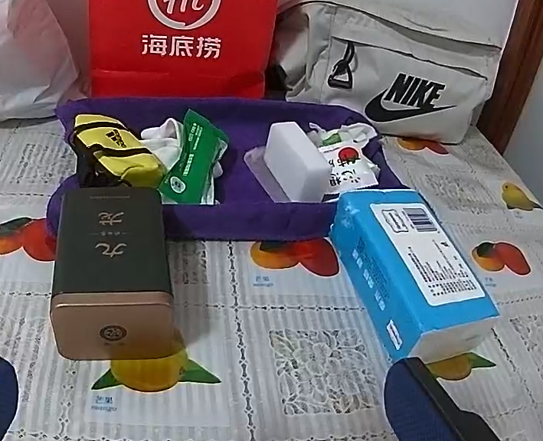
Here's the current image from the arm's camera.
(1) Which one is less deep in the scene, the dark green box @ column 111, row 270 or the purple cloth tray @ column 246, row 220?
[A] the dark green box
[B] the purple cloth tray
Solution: A
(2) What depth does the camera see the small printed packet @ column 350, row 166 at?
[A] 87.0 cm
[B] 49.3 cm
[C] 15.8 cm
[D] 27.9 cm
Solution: B
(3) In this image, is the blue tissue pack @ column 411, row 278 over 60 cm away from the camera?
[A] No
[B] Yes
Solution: A
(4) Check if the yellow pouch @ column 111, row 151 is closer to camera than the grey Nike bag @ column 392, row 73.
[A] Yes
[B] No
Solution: A
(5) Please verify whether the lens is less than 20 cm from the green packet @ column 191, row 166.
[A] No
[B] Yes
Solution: A
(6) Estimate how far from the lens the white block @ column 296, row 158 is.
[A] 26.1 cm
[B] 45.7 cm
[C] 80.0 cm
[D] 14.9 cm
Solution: B
